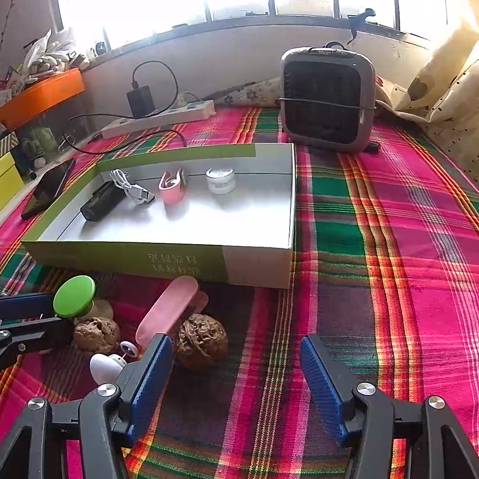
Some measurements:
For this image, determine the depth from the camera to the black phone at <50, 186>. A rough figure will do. ~33 cm.
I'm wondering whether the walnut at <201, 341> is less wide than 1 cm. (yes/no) No.
